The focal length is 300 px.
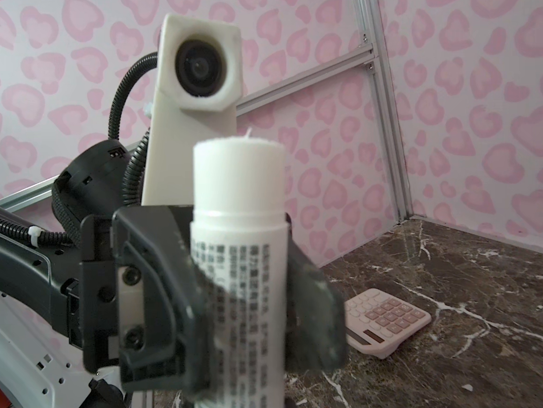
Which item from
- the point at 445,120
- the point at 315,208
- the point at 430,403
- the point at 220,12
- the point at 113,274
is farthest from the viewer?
the point at 315,208

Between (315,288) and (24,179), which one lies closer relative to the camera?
(315,288)

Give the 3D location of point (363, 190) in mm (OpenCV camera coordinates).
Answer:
(240, -29, 831)

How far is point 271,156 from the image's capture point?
0.07m

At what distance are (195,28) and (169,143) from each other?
46mm

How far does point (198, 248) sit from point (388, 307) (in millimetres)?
514

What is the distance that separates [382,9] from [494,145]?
362mm

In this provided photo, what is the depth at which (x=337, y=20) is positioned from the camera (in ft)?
2.40

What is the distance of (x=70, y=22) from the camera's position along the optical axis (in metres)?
0.54

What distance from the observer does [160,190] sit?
142 millimetres

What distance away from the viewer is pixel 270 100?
0.67m

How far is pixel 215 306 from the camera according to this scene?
68 millimetres

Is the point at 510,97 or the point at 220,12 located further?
the point at 220,12

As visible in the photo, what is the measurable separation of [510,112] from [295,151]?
1.283 feet

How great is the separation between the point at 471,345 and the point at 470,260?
7.82 inches

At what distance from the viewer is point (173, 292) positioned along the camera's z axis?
6.3 centimetres

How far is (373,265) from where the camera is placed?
672 mm

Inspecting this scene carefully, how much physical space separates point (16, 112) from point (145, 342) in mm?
646

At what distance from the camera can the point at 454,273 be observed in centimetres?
57.3

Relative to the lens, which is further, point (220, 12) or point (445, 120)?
point (445, 120)

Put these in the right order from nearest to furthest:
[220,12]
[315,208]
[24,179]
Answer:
[24,179] < [220,12] < [315,208]

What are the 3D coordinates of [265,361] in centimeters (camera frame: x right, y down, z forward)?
(-0.2, 3.6, 7.0)

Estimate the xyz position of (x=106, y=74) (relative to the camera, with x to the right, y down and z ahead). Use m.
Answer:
(-0.331, -0.241, 0.574)
